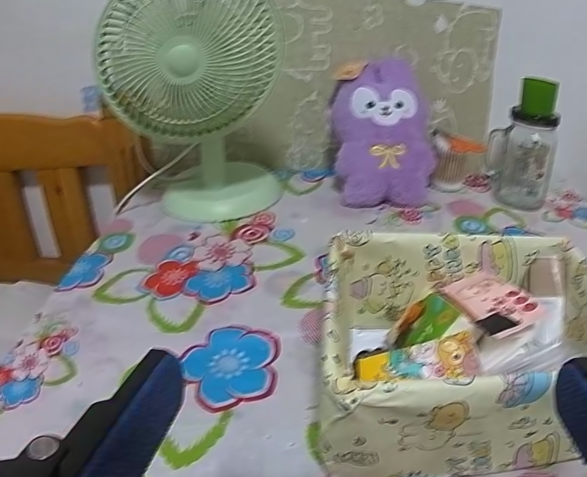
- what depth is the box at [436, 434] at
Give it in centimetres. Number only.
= 20.8
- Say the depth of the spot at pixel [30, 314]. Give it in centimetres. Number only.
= 52.3
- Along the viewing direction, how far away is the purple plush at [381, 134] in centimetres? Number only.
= 56.6
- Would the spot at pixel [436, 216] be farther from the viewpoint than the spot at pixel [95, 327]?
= Yes
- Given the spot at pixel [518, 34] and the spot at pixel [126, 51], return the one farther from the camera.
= spot at pixel [518, 34]
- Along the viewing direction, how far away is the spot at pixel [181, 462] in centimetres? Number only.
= 26.6
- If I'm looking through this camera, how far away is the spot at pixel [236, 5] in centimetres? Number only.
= 41.5
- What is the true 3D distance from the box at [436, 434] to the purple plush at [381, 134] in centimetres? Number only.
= 43.3
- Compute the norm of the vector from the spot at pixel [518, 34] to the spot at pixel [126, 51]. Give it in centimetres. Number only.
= 56.6
